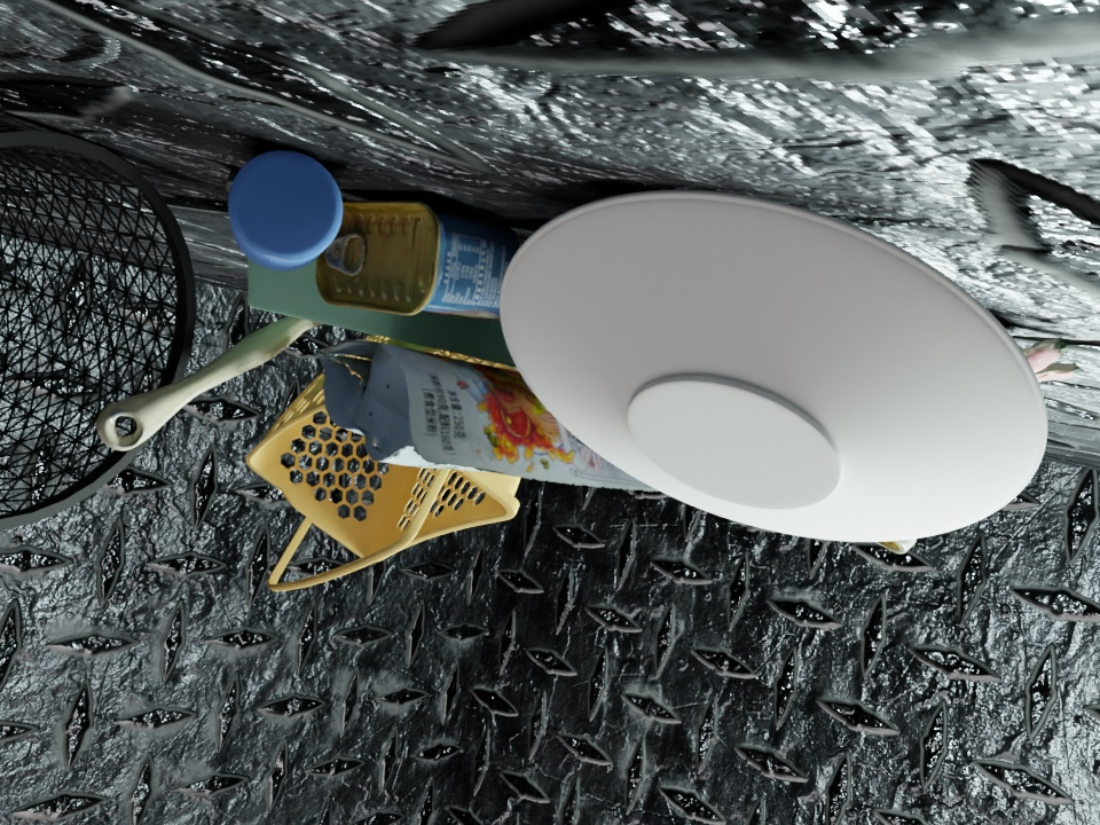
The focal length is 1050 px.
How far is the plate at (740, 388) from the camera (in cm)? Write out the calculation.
Edges: (502, 281), (1043, 461)
True size ~ 23.6 cm
Size in pixels = sqrt((1043 - 502)**2 + (461 - 281)**2) = 570 px
Distance from the camera = focal length * true size / size in pixels = 1050 * 23.6 / 570 = 43.5 cm
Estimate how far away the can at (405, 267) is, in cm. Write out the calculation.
Edges: (320, 255), (502, 281)
True size ~ 9.4 cm
Size in pixels = sqrt((502 - 320)**2 + (281 - 255)**2) = 184 px
Distance from the camera = focal length * true size / size in pixels = 1050 * 9.4 / 184 = 53.6 cm
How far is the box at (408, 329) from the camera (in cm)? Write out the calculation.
Edges: (247, 277), (503, 338)
True size ~ 15.9 cm
Size in pixels = sqrt((503 - 247)**2 + (338 - 277)**2) = 263 px
Distance from the camera = focal length * true size / size in pixels = 1050 * 15.9 / 263 = 63.5 cm
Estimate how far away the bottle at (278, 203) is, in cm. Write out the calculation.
Edges: (285, 151), (285, 270)
True size ~ 5.8 cm
Size in pixels = 270 - 151 = 119 px
Distance from the camera = focal length * true size / size in pixels = 1050 * 5.8 / 119 = 51.2 cm
